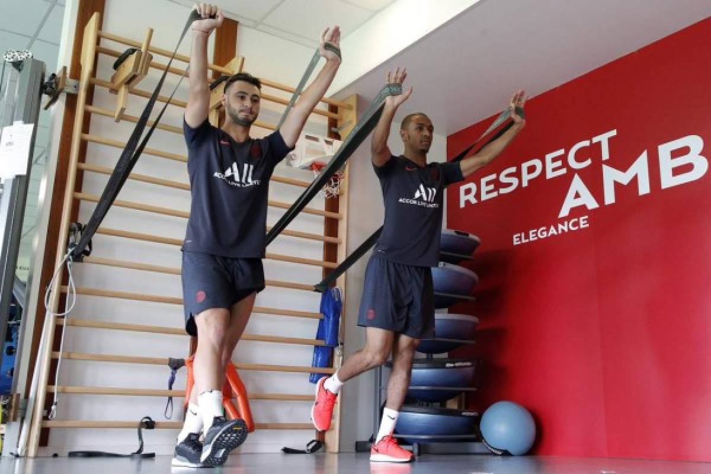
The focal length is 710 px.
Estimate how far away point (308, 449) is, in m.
4.18
